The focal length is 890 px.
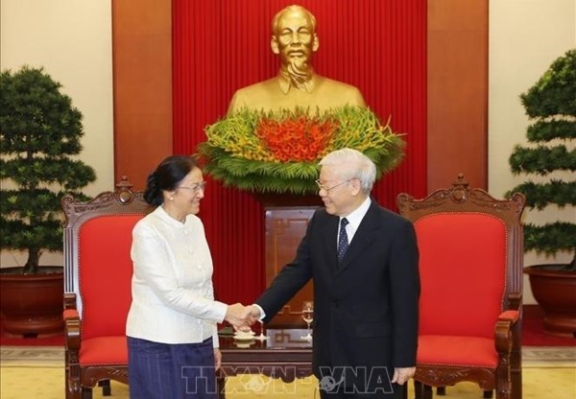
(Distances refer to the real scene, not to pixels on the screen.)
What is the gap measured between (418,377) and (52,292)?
3.34m

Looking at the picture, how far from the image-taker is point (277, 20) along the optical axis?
6172 mm

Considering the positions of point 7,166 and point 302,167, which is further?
point 7,166

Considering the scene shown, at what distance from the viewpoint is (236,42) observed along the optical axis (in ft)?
22.7

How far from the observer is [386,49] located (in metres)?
6.87

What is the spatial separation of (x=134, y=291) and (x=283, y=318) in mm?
1981

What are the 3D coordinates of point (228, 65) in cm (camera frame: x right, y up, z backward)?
(-47, 105, -694)

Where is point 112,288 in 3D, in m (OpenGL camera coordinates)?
(-0.86, -0.43, -4.34)

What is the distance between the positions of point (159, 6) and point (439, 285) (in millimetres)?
3511

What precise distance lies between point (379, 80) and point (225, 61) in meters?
1.21

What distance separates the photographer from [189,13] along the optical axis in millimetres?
6926

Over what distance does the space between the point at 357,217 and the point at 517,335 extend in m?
1.47

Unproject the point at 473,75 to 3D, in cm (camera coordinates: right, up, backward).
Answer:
(139, 93, -666)

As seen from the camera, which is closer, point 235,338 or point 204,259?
point 204,259

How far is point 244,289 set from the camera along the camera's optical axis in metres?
7.01

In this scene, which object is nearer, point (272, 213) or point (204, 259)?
point (204, 259)

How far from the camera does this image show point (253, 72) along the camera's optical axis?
6934mm

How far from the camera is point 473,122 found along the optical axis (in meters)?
6.68

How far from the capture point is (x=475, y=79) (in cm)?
666

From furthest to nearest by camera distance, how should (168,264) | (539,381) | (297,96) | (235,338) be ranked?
(297,96) > (539,381) > (235,338) > (168,264)

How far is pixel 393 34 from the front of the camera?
22.5 feet

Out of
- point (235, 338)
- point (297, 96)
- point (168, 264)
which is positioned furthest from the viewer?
point (297, 96)

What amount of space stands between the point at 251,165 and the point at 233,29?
2519mm
